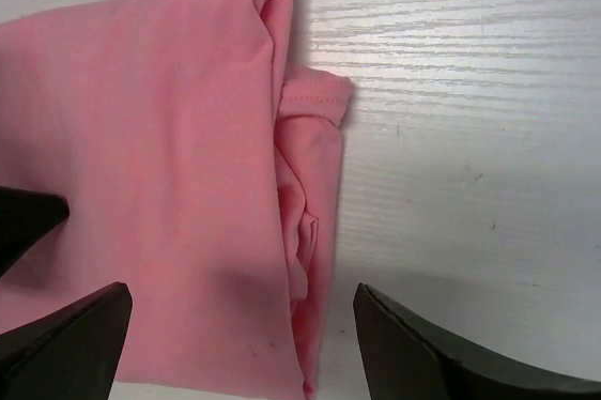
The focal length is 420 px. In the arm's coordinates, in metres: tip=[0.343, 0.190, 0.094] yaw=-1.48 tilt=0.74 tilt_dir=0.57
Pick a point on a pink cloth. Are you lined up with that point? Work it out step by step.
Pink cloth: at (155, 107)
Spot straight below the gripper: (290, 257)
Error right in the image ≈ -0.068 m
Error up in the image ≈ 0.068 m
Image right, in the arm's axes = (cos(yaw), sin(yaw)) = (cos(-1.48), sin(-1.48)) = (0.091, -0.996)
Image up, in the arm's axes = (-sin(yaw), cos(yaw)) = (0.996, 0.091)
Move = error right × image right + error up × image up = -0.068 × (0.091, -0.996) + 0.068 × (0.996, 0.091) = (0.062, 0.074) m
Target = tip + move = (0.343, 0.190) + (0.062, 0.074) = (0.405, 0.264) m
Length of the move = √(0.062² + 0.074²) = 0.097 m
Lined up (within 0.02 m)? 0.097 ≥ 0.02, so no
